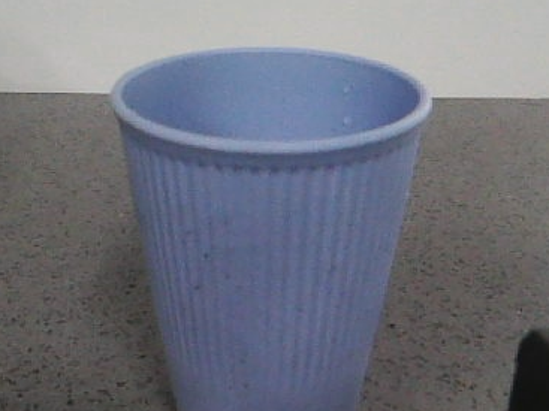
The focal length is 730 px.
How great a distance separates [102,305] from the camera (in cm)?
28.0

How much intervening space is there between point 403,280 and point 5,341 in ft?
0.504

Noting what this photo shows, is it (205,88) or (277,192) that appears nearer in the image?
(277,192)

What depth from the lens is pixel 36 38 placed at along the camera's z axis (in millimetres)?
487

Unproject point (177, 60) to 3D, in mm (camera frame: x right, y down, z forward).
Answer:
(-29, -43, 214)

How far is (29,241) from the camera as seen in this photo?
0.325 metres

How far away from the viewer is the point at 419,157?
1.342ft

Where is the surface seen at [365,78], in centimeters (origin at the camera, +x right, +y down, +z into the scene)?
(2.6, -3.6, 20.9)

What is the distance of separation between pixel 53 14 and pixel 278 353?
14.55 inches

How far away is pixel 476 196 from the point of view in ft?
1.224

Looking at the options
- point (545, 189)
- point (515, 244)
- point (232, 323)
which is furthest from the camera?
point (545, 189)

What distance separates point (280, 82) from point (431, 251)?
135 mm

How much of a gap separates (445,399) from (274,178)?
11.8 centimetres

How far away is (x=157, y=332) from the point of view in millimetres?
264

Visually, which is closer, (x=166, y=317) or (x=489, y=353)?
(x=166, y=317)

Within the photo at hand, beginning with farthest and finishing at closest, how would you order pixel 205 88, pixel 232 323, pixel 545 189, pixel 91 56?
pixel 91 56 > pixel 545 189 > pixel 205 88 > pixel 232 323

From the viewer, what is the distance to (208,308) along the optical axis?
7.02 inches

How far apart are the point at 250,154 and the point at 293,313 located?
44mm

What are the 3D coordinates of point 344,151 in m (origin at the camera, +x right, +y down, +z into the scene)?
(0.015, -0.011, 0.155)

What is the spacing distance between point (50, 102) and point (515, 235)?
30.9 cm

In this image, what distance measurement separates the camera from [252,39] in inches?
19.22

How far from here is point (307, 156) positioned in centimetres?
15.4

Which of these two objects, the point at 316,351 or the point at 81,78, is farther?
the point at 81,78
